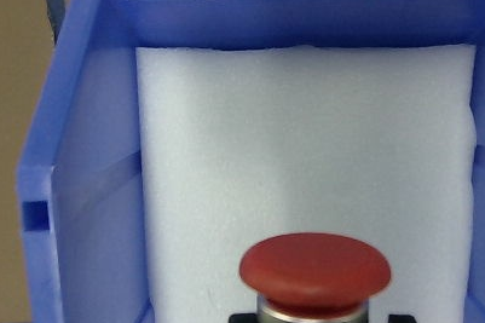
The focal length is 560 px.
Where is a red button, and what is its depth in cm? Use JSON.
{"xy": [309, 275], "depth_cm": 15.0}
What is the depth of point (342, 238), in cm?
17.4
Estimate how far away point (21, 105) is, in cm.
32.0
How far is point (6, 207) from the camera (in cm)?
32.9
